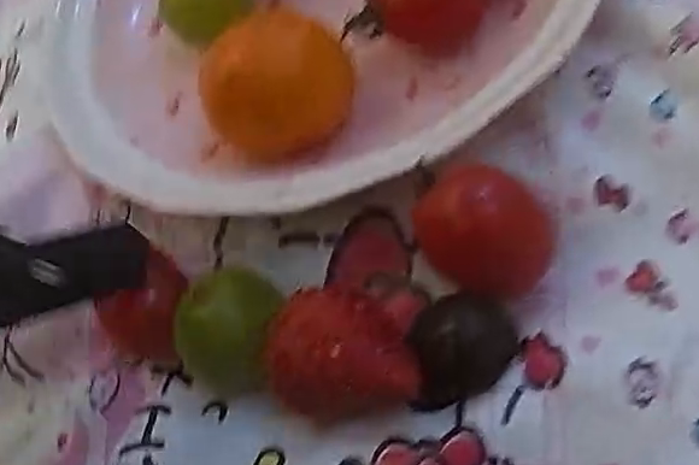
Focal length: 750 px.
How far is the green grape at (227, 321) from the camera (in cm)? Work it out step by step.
Real span ≈ 3.3 cm
Edge pixels: (211, 390), (240, 266)
Span in pixels = √((240 - 211)² + (390 - 266)²) = 127 px
Distance = focal length · real span / span in pixels = 750 · 3.3 / 127 = 19.5 cm
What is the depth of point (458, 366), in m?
0.16
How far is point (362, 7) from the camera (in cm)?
22.2
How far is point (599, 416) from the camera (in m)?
0.16
